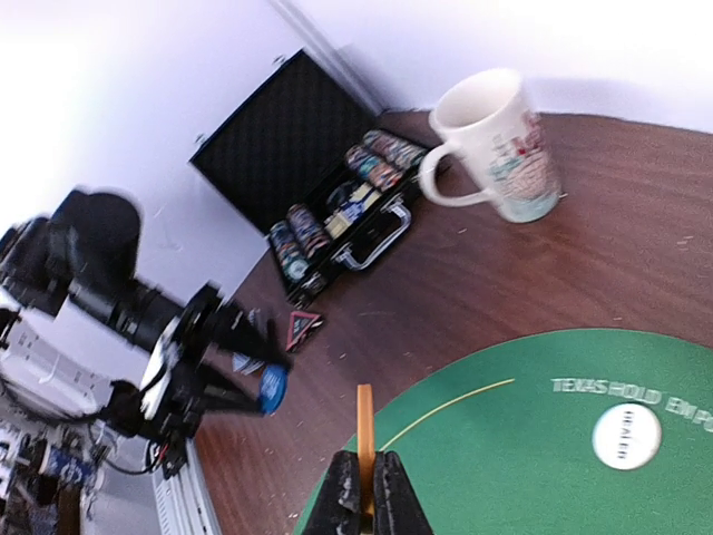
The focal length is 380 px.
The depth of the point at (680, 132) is 290 mm.
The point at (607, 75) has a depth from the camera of 327 mm.
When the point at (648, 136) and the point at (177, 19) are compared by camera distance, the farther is the point at (177, 19).
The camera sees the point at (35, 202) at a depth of 522 mm.
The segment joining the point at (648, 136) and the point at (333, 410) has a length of 465 mm.
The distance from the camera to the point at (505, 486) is 238 mm.
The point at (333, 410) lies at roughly 394 mm from the camera.
